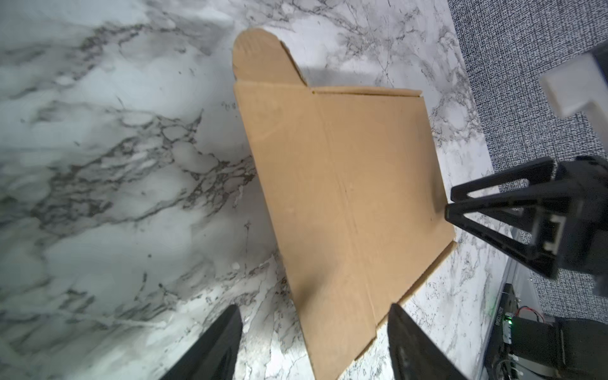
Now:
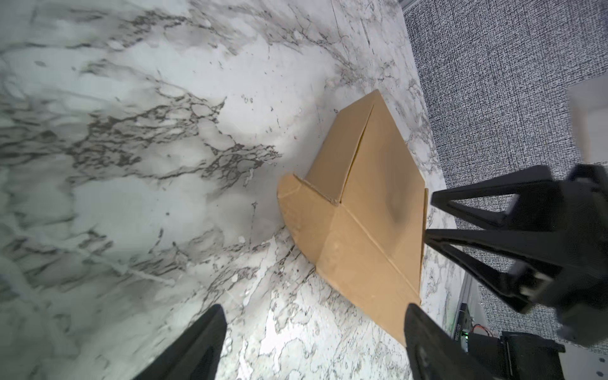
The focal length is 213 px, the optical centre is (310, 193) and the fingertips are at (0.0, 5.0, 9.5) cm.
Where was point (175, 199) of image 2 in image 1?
[157, 239]
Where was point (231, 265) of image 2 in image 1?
[226, 295]
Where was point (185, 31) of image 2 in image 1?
[144, 42]
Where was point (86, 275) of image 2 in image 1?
[71, 334]
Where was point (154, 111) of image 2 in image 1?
[119, 147]
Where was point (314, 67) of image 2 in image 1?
[311, 44]
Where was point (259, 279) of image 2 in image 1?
[259, 302]
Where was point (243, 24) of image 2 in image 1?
[216, 13]
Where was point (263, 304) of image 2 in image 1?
[266, 327]
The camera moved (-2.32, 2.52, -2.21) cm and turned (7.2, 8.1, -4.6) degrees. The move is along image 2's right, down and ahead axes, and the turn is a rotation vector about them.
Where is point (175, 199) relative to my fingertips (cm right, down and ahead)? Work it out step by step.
Same point in image 1: (157, 239)
Lens distortion: small
Corrected for the turn = (157, 239) rotated by (-7.2, -8.1, 4.6) degrees = (94, 260)
Parallax in x = 94 − 175 = -81 px
Pixels from centre = 94 − 310 = -216 px
Depth = (focal length × move right − pixels from centre × move ahead) ÷ parallax = (213 × (-2.32) − (-216) × (-2.21)) ÷ (-81) = (-494.16 − 477.36) ÷ (-81) = -971.52 ÷ (-81) = 12.0 cm
Right of the camera = (x − centre x) × depth ÷ focal length = (175 − 310) × 12.0 ÷ 213 = -7.6 cm
Down from the camera = (y − centre y) × depth ÷ focal length = (199 − 193) × 12.0 ÷ 213 = 0.3 cm
From the fingertips = (right, down, depth) − fingertips = (-7.6, 0.3, 12.0) − (0.0, 5.0, 9.5) = (-7.6, -4.7, 2.5) cm
Would closing now pinch that exact spot? no
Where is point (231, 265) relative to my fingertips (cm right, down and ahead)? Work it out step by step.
Same point in image 1: (226, 295)
Lens distortion: small
Corrected for the turn = (226, 295) rotated by (-7.2, -8.1, 4.6) degrees = (170, 330)
Parallax in y = 330 − 265 = 65 px
Pixels from centre = 330 − 193 = 137 px
Depth = (focal length × move down − pixels from centre × move ahead) ÷ parallax = (213 × 2.52 − 137 × (-2.21)) ÷ 65 = (536.76 − (-302.77)) ÷ 65 = 839.53 ÷ 65 = 12.9 cm
Right of the camera ≈ -4.8 cm
Down from the camera ≈ 4.1 cm
From the fingertips = (right, down, depth) − fingertips = (-4.8, 4.1, 12.9) − (0.0, 5.0, 9.5) = (-4.8, -0.9, 3.4) cm
Would closing now pinch that exact spot? no
